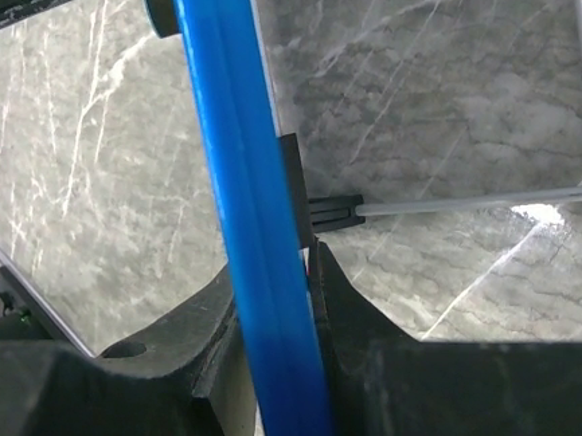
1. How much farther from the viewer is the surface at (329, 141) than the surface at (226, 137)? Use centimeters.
17.6 centimetres
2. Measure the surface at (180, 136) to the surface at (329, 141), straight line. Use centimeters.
11.5 centimetres
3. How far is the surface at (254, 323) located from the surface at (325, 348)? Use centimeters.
1.7 centimetres
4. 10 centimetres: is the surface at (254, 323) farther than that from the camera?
no
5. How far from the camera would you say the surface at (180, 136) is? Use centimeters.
31.6 centimetres
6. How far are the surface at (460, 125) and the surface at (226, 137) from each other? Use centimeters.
15.1 centimetres
